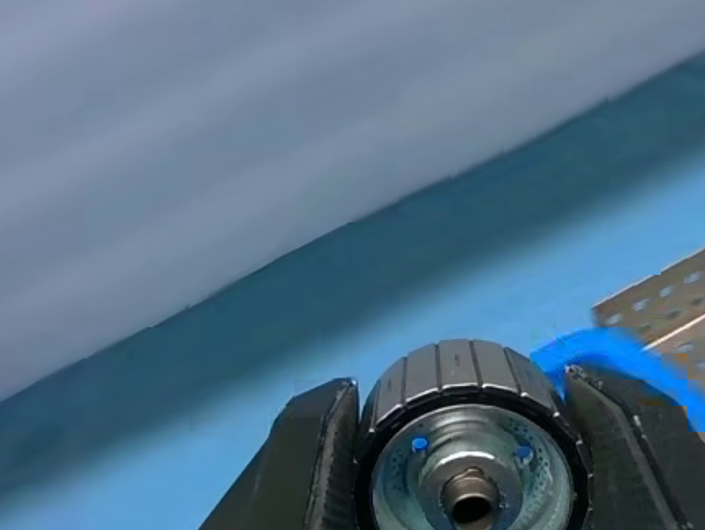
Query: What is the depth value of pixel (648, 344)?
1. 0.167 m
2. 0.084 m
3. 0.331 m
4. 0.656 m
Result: 3
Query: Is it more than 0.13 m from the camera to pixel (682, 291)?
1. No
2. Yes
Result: 2
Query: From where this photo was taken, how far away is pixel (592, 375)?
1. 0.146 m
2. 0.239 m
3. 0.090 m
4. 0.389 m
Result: 3
